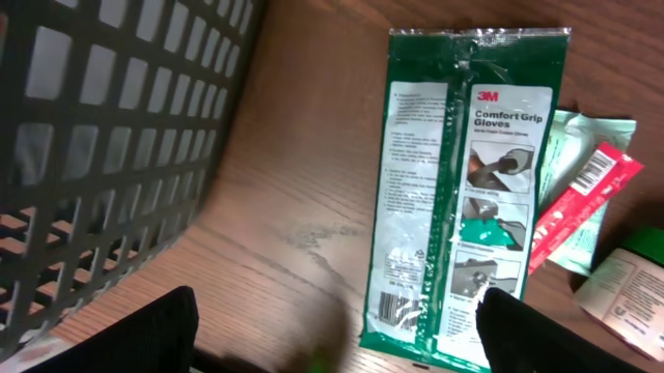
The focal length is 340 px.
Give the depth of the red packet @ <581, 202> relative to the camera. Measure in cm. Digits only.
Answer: 25.9
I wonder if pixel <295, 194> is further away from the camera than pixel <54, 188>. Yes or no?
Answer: Yes.
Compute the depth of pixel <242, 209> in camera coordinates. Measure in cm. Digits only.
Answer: 34.7
